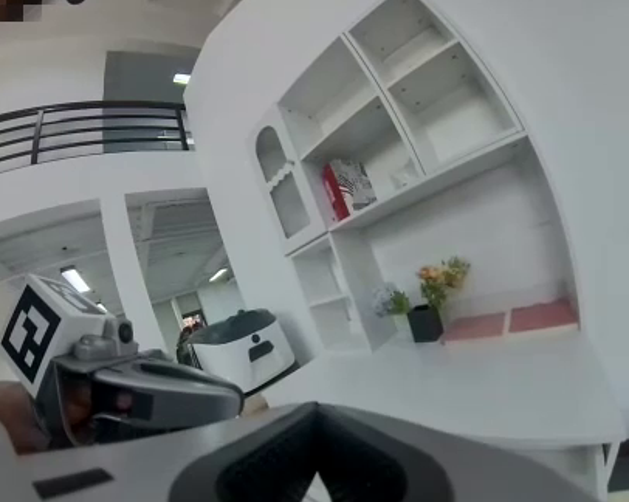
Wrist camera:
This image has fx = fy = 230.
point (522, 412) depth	26.0 cm.
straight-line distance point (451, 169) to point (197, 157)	245.5 cm.
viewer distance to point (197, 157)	230.0 cm.
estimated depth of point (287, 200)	105.8 cm.
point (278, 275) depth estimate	160.6 cm.
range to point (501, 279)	69.3 cm.
